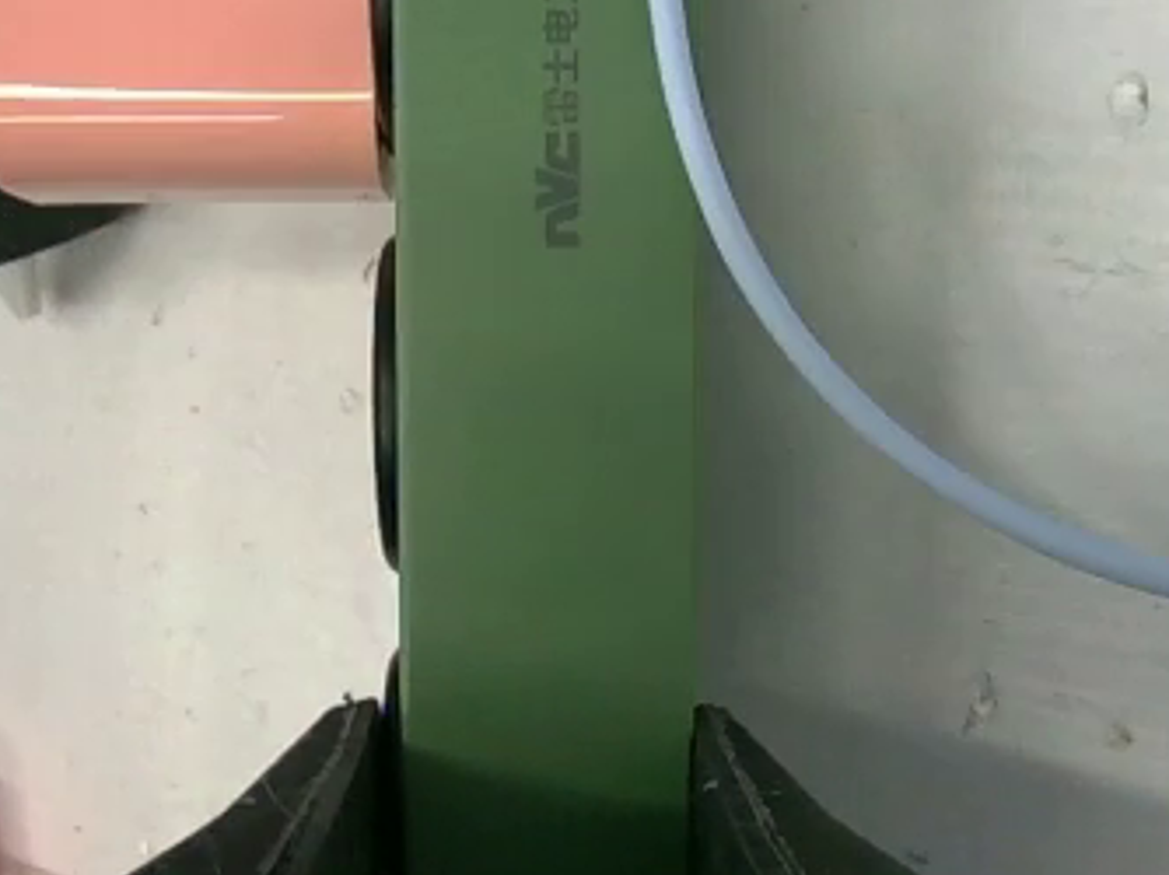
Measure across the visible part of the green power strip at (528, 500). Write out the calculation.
Physical size ≈ 2.7 cm
Edge pixels: (400, 501), (691, 499)
Size in the image = √((691 − 400)² + (501 − 499)²) = 291 px
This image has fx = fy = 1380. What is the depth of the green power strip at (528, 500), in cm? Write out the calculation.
Depth = focal length × physical size / size in the image = 1380 × 2.7 / 291 = 12.8 cm
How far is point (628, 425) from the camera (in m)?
0.127
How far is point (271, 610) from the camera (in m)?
0.211
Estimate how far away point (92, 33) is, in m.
0.138
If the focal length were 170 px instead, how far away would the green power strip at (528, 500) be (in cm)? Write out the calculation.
Depth = focal length × physical size / size in the image = 170 × 2.7 / 291 = 1.6 cm
